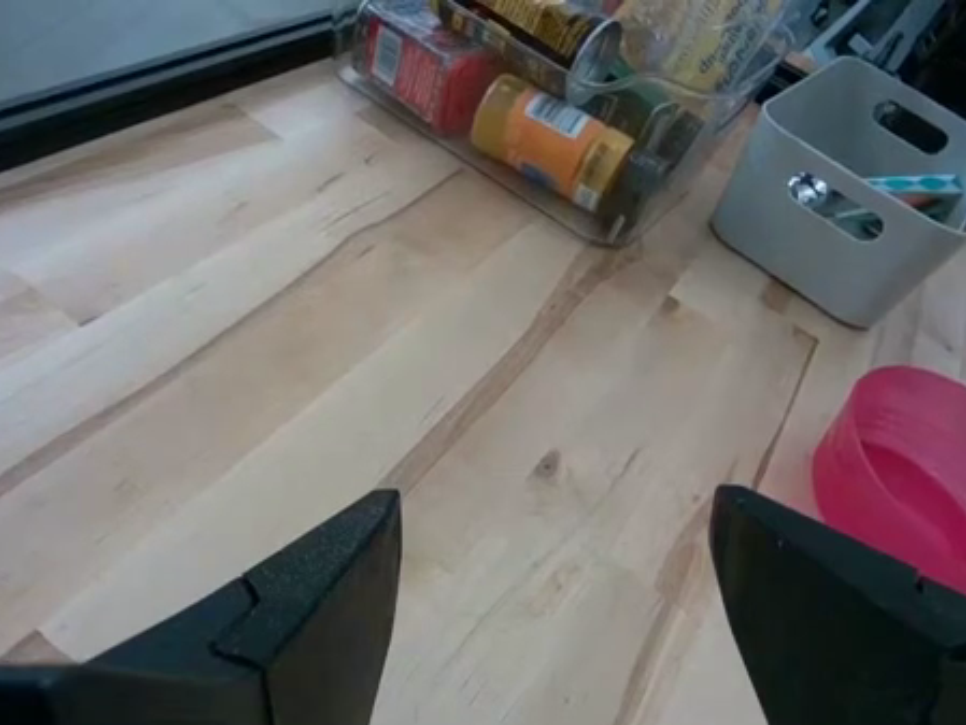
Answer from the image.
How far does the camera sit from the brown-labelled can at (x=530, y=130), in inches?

15.5 inches

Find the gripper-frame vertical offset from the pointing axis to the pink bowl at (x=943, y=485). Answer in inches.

down: 4.4 inches

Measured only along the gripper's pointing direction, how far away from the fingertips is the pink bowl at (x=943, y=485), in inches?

8.9 inches

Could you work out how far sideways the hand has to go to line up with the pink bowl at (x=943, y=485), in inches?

right: 8.7 inches

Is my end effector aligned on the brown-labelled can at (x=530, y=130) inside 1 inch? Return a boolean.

false

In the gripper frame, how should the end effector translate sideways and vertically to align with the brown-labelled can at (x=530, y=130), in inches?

right: 0.3 inches; up: 2.4 inches

